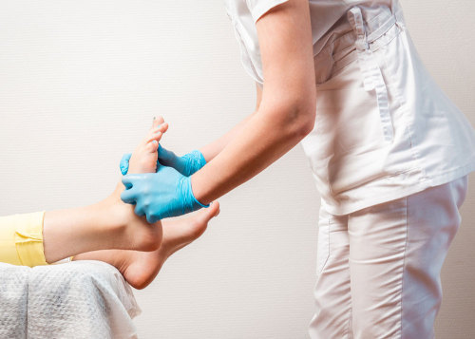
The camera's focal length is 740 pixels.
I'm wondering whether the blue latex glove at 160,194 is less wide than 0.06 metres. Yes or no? no
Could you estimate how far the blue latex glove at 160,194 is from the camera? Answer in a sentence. Looking through the camera, the blue latex glove at 160,194 is about 157.0 centimetres away.
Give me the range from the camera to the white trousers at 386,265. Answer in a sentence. The depth of the white trousers at 386,265 is 151.6 centimetres.
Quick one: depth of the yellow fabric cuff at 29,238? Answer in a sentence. Seen from the camera, the yellow fabric cuff at 29,238 lies at a depth of 166.0 centimetres.
